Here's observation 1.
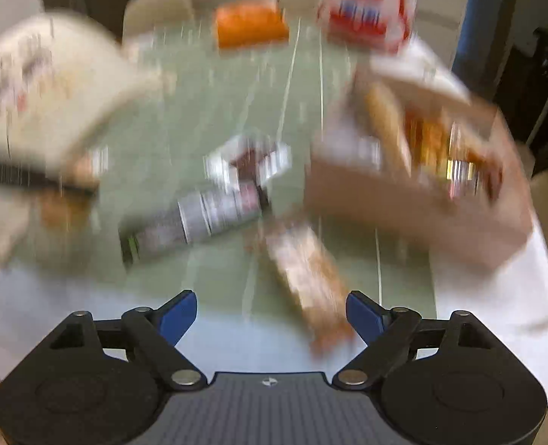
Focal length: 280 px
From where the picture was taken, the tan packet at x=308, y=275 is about 0.190 m away.
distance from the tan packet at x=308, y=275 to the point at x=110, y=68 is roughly 0.426 m
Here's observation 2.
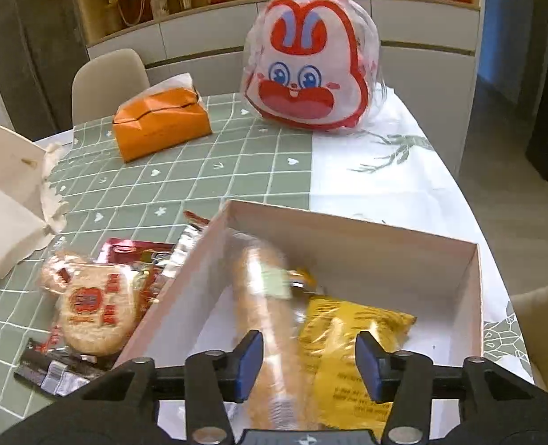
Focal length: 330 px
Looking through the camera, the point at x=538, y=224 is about 1.321 m away.
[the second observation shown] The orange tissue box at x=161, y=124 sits 0.492 m from the camera.
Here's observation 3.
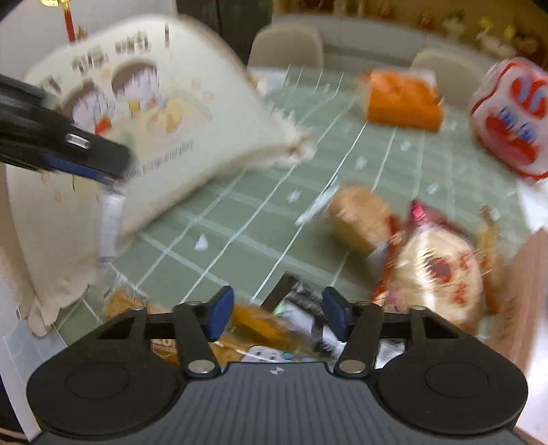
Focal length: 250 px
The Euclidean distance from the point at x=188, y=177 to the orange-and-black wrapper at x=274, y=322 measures 0.177 m.
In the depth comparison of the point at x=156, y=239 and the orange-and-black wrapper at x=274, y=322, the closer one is the orange-and-black wrapper at x=274, y=322.
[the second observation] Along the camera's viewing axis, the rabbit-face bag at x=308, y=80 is 0.438 m out.
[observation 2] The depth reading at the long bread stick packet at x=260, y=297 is 0.213 m.
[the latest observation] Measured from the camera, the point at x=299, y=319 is 0.178 m away.
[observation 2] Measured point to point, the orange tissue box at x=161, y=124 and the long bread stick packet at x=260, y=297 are 0.386 m apart.
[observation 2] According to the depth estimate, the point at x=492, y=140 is 1.957 m from the camera.
